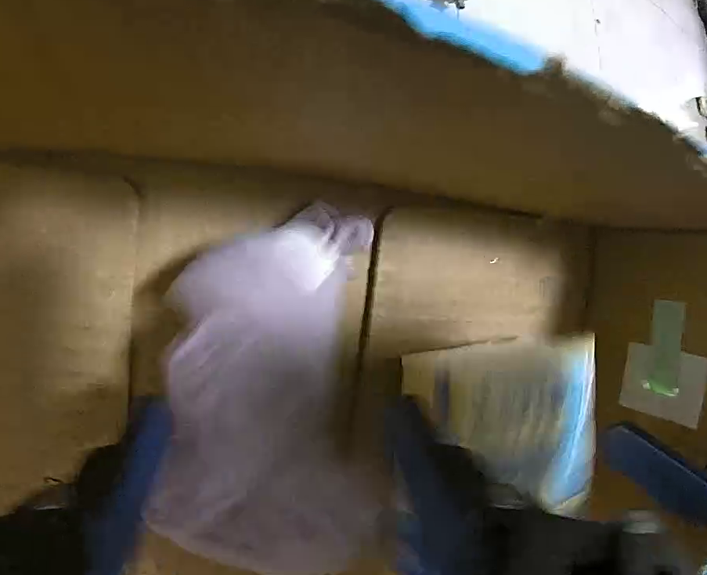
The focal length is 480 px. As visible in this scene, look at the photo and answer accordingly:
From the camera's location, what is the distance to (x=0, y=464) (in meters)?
0.11

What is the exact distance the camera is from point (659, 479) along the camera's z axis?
10.4cm

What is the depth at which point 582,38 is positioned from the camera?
1.12 meters

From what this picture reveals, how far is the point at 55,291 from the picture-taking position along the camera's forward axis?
0.11m

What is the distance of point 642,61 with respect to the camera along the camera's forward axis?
49.48 inches

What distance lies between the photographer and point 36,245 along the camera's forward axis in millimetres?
107

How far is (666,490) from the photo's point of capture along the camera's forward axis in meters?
0.10

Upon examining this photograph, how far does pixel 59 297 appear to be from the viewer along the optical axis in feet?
0.36

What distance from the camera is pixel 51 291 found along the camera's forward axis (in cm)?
10.8
